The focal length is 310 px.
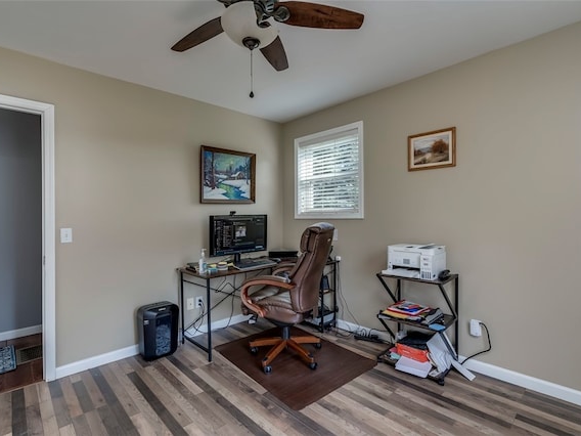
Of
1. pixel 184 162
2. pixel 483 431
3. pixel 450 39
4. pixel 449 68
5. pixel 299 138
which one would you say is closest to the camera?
pixel 483 431

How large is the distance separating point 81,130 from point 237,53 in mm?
1444

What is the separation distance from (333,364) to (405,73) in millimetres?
2559

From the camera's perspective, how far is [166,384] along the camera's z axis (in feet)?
7.57

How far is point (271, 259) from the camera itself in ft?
11.2

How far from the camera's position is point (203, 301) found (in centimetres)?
329

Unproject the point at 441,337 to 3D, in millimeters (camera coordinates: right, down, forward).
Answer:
(1128, 891, 2260)

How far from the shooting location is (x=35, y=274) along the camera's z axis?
3369 millimetres

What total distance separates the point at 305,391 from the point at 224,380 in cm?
63

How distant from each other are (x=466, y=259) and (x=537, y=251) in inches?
18.1

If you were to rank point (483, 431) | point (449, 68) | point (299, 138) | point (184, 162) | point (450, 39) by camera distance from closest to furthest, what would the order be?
point (483, 431)
point (450, 39)
point (449, 68)
point (184, 162)
point (299, 138)

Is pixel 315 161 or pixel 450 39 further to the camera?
pixel 315 161

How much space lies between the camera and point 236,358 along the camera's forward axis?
2.70m

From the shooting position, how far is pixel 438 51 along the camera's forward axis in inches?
89.6

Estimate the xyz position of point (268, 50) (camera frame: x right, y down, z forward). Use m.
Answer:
(-0.13, -0.99, 1.82)

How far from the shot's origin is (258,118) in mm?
3808

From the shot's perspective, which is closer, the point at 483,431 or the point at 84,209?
the point at 483,431

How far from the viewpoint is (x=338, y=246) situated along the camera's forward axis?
3394 mm

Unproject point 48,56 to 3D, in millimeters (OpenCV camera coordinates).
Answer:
(-1832, -1220, 2355)

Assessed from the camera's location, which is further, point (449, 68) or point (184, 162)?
point (184, 162)

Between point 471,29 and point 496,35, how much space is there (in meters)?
0.23

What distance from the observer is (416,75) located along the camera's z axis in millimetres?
2656

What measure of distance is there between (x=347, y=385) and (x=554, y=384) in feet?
4.56
